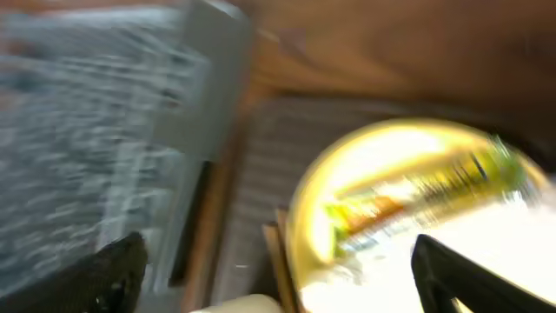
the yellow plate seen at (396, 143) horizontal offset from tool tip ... 9.3 cm to the right
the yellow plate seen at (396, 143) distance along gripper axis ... 13.2 cm
